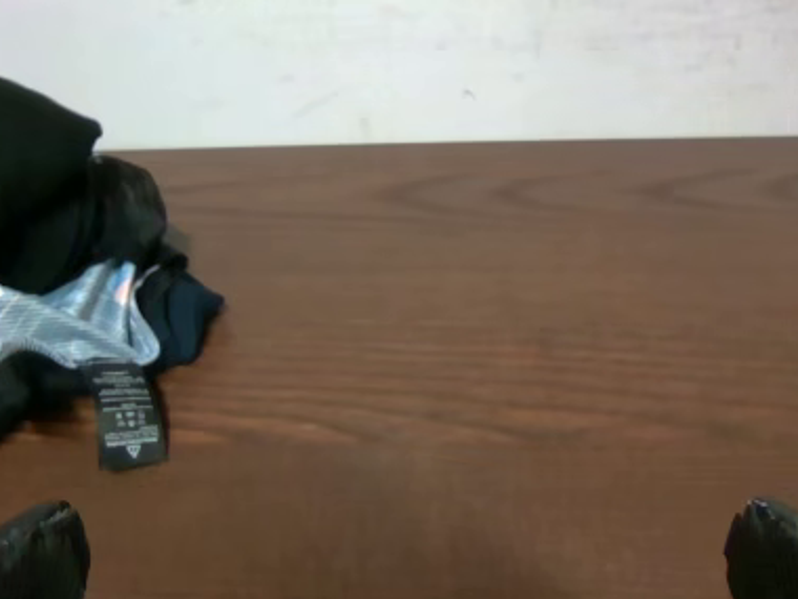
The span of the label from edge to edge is 25 millimeters.
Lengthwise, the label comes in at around 48 millimeters.
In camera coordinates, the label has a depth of 299 millimeters.
